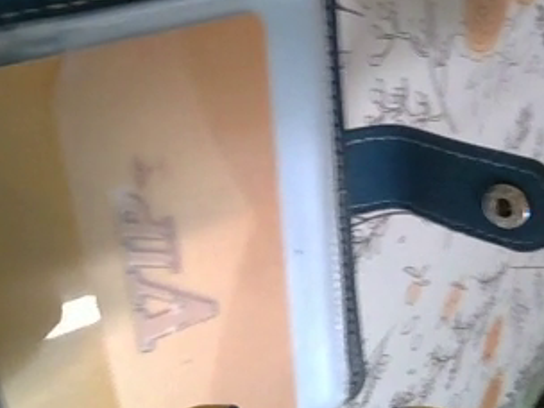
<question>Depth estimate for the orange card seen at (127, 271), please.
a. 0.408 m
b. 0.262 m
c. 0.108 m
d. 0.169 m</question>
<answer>c</answer>
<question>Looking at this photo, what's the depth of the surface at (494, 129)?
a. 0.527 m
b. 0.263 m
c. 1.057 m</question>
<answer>b</answer>
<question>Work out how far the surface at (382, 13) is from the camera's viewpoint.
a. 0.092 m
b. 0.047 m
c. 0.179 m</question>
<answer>c</answer>
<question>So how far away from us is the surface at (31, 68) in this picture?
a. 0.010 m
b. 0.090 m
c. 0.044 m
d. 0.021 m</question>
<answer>b</answer>
